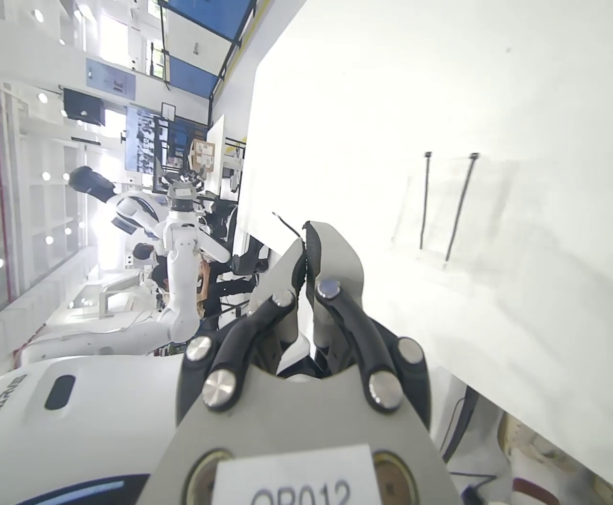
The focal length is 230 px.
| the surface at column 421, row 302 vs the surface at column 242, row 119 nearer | the surface at column 421, row 302 |
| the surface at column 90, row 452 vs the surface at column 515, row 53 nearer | the surface at column 515, row 53 |
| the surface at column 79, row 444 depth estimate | 28 cm |
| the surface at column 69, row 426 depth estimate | 29 cm |
